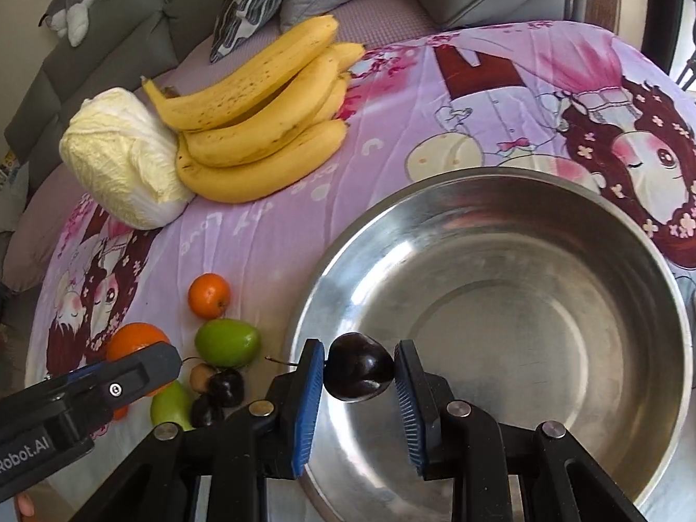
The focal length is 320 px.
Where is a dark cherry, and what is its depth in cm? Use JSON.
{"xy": [359, 370], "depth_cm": 11.4}
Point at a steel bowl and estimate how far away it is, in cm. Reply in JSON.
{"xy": [526, 291], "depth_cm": 17.0}
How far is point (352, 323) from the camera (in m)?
0.193
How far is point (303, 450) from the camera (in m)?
0.072
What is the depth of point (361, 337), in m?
0.124
